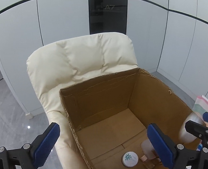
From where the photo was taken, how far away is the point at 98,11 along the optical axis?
0.703 metres

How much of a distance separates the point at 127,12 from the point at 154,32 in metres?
0.512

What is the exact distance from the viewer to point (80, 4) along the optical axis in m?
0.608

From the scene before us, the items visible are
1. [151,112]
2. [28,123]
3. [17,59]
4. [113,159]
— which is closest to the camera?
[113,159]

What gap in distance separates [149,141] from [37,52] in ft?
1.748

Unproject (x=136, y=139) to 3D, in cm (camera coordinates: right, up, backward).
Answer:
(12.8, -21.0, -35.8)

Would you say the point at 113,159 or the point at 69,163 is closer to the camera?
the point at 69,163

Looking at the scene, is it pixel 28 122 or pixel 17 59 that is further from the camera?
pixel 28 122

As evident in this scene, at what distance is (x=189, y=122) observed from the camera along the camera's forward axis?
115 mm

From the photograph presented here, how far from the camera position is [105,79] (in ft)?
1.036

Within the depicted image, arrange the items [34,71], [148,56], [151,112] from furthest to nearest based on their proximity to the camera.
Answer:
1. [148,56]
2. [151,112]
3. [34,71]

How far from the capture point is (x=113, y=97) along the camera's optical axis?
1.267ft

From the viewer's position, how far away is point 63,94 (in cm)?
25.4

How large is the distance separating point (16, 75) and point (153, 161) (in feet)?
3.344

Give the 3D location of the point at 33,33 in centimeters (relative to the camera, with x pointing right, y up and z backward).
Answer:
(-49.2, 37.4, -55.5)

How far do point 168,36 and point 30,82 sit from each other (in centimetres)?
173.3

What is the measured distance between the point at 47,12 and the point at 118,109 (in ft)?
2.534

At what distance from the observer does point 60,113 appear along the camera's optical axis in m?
0.343

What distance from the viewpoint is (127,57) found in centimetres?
50.2

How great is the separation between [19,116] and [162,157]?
1.370 meters

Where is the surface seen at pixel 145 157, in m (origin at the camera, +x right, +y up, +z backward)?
(0.146, -0.250, -0.282)

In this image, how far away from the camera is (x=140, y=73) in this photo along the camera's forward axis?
35.7 centimetres

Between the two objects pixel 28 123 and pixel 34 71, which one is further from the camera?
pixel 28 123
